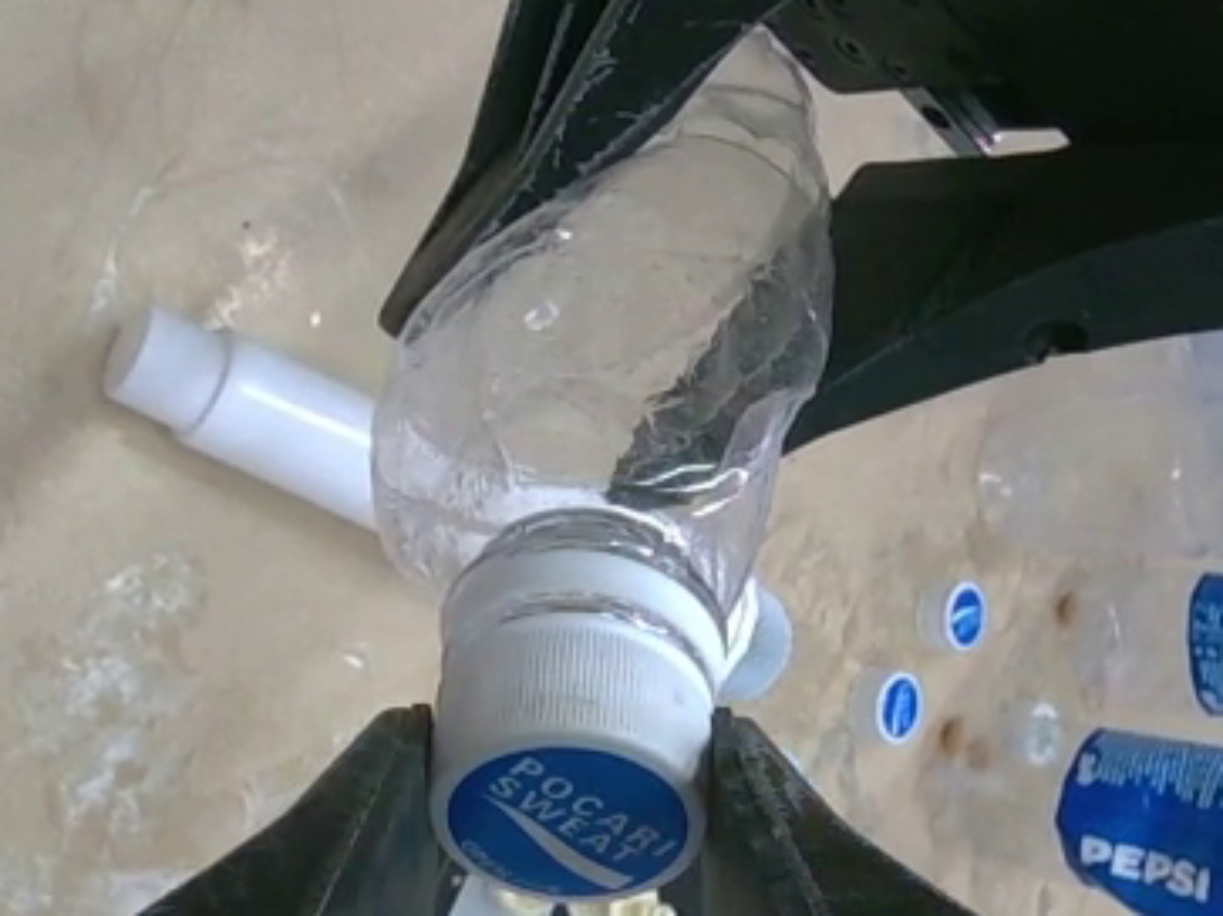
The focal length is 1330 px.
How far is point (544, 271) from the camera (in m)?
0.16
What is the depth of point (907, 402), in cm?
19.7
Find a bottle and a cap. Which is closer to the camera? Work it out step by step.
Bottle: pixel (604, 378), depth ≈ 15.6 cm
Cap: pixel (581, 658), depth ≈ 13.2 cm
Compare the depths: 13.2 < 15.6
Closer to the camera: cap
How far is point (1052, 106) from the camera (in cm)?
18.2
